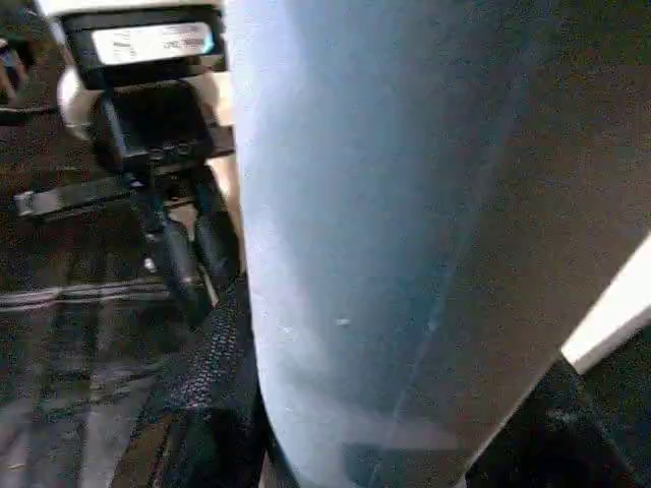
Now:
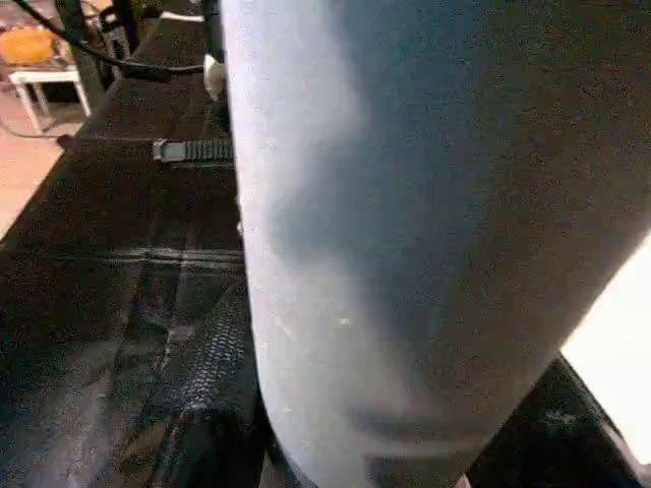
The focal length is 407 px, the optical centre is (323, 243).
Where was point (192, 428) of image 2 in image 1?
on the gripper
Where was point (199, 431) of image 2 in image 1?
on the gripper
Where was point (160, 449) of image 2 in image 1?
on the gripper
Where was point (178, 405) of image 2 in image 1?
on the gripper
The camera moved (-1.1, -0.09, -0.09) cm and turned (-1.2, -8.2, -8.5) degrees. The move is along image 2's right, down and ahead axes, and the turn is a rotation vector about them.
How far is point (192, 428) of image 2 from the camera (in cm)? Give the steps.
Same point in image 1: it moves with the camera, so can't triangulate
Depth ≈ 6.1 cm
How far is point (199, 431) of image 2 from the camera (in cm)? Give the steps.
Same point in image 1: it moves with the camera, so can't triangulate
Depth ≈ 6.1 cm
